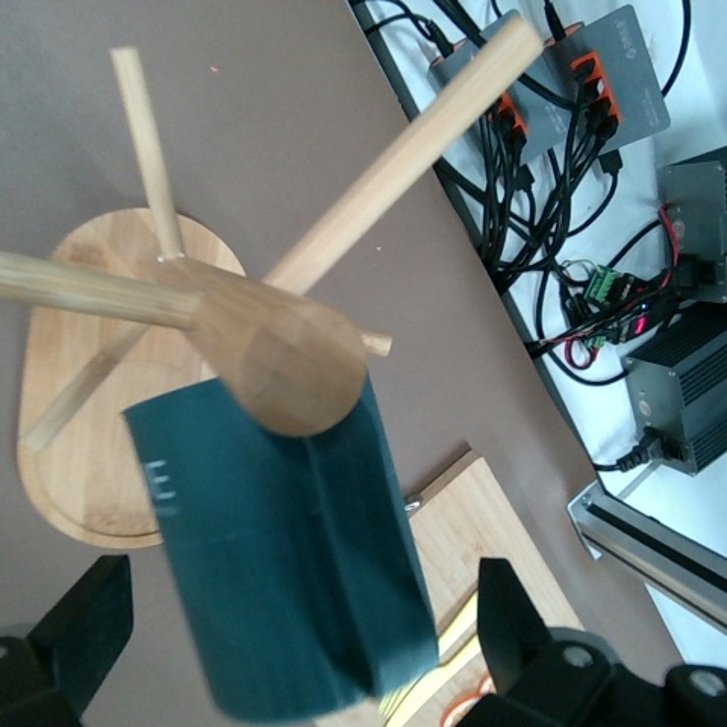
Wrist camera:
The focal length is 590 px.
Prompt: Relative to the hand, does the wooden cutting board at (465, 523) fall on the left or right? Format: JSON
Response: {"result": "right"}

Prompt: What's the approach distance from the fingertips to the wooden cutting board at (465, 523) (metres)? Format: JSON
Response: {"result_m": 0.314}

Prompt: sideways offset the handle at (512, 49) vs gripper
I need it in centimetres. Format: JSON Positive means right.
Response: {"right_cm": 4.5}

